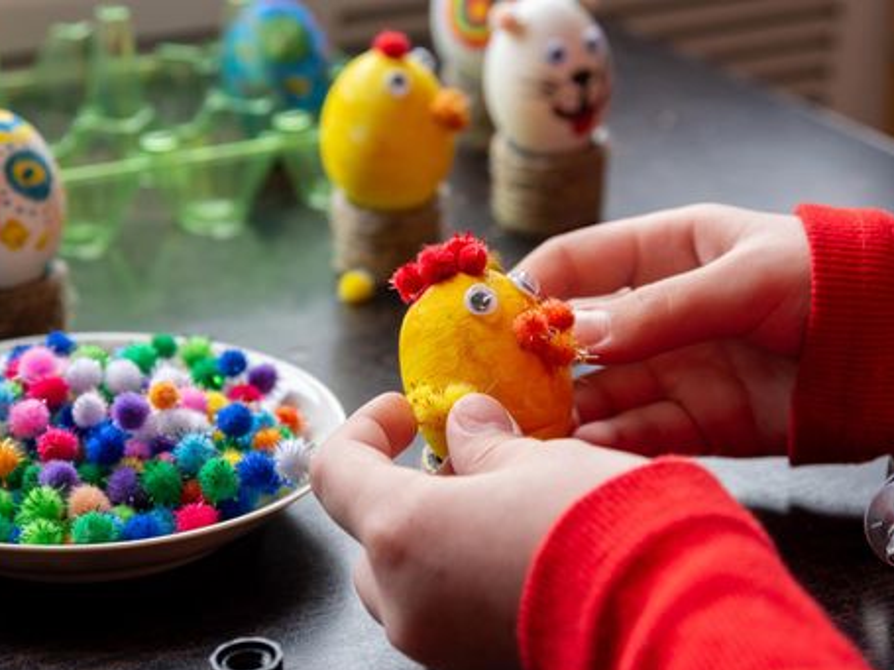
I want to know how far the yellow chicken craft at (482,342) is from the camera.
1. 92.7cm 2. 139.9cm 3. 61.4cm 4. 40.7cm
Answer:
3.
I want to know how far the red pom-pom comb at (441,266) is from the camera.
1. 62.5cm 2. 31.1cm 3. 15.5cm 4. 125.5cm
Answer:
1.
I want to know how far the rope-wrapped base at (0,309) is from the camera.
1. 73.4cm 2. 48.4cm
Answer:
1.
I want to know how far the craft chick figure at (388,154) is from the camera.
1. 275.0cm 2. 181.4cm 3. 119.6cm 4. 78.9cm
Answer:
4.
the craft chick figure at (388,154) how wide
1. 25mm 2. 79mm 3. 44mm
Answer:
3.
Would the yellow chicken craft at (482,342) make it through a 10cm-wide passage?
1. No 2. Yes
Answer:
2.
